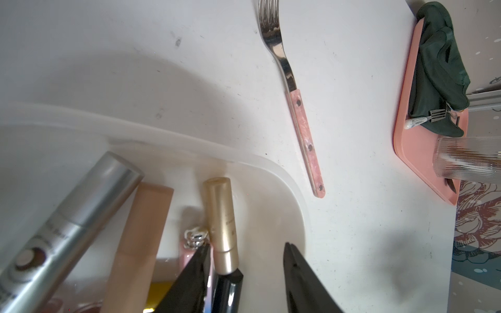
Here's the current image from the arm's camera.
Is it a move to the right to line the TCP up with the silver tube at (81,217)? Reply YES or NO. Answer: NO
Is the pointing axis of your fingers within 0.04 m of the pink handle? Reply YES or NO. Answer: NO
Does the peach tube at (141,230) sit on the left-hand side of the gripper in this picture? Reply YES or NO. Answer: YES
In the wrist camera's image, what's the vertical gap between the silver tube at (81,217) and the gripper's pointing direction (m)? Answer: 0.021 m up relative to the gripper axis.
